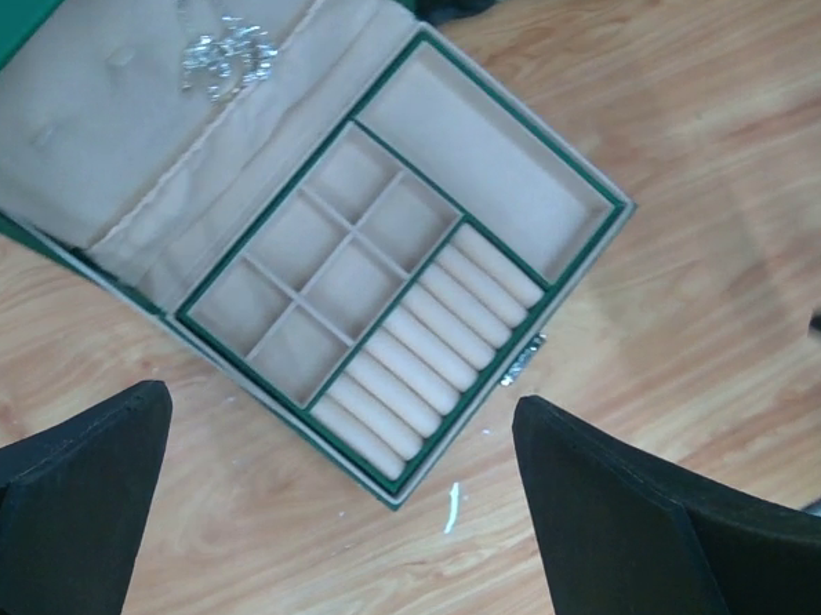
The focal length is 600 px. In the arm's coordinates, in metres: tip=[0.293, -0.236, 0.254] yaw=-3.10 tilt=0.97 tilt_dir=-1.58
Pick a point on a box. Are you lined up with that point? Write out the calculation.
Box: pixel (347, 219)
Spot straight below the gripper: (318, 395)
Gap right in the image ≈ 0.014 m
Gap up in the image ≈ 0.101 m
Image right, in the arm's axes = (cos(yaw), sin(yaw)) = (cos(-3.10), sin(-3.10)) = (-0.999, -0.042)
Image up, in the arm's axes = (-sin(yaw), cos(yaw)) = (0.042, -0.999)
Move = gap right * image right + gap up * image up = 0.014 * (-0.999, -0.042) + 0.101 * (0.042, -0.999) = (-0.010, -0.101) m
Target = tip + move = (0.293, -0.236) + (-0.010, -0.101) = (0.283, -0.337) m
Distance to move = sqrt((-0.010)^2 + (-0.101)^2) = 0.101 m
Lined up (within 0.02 m)? 0.101 >= 0.02, so no
